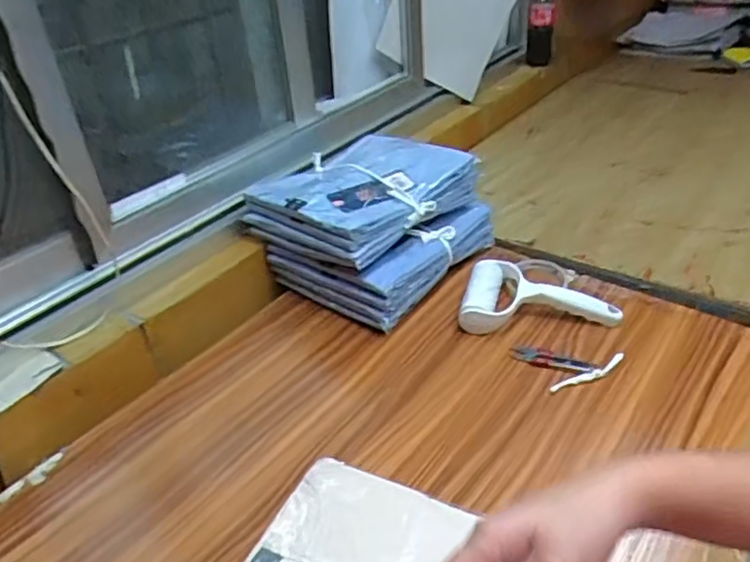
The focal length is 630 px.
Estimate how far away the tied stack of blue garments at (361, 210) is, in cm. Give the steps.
Edges: (284, 238), (472, 154)
True span ≈ 28.3 cm
Apparent span = √((472 − 284)² + (238 − 154)²) = 206 px
Distance from the camera = focal length × true span ÷ apparent span = 630 × 28.3 ÷ 206 = 86.5 cm
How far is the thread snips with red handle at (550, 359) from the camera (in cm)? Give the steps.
Edges: (512, 351), (597, 368)
True span ≈ 10.2 cm
Apparent span = √((597 − 512)² + (368 − 351)²) = 87 px
Distance from the camera = focal length × true span ÷ apparent span = 630 × 10.2 ÷ 87 = 73.9 cm
